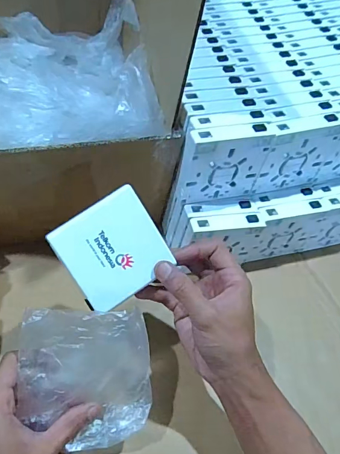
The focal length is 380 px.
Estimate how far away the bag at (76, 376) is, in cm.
33.4
